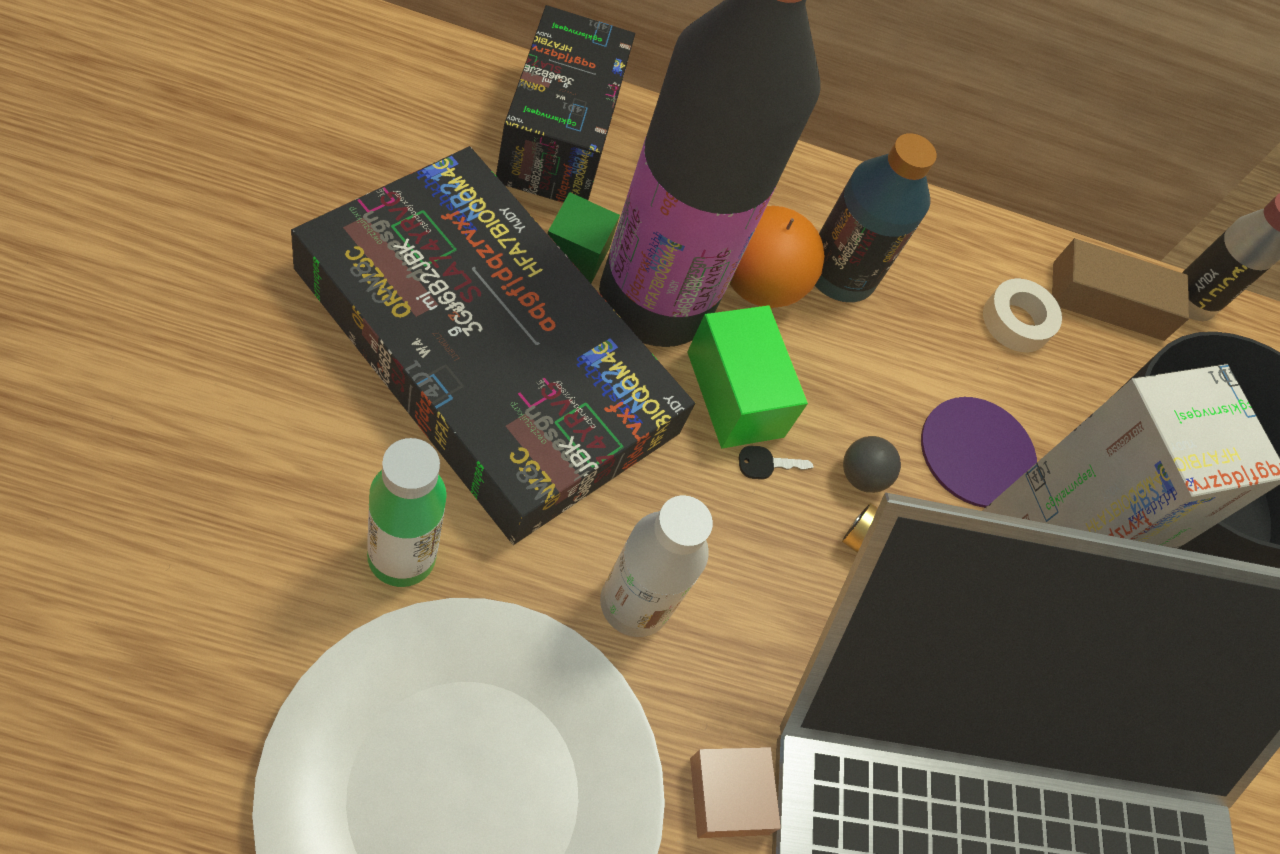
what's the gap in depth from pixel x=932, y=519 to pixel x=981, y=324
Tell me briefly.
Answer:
That's about 11.9 inches.
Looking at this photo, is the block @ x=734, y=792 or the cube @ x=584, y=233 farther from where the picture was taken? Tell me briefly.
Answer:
The cube is deeper.
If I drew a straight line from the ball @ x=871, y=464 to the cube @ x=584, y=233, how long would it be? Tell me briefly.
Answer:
About 10.2 inches.
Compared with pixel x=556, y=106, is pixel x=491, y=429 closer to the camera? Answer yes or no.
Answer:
yes
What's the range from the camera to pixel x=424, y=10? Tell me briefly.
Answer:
The depth is 49.3 inches.
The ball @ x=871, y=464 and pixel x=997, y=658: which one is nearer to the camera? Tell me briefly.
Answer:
That would be pixel x=997, y=658.
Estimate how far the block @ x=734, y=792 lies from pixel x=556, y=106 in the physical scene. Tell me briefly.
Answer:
Roughly 19.3 inches.
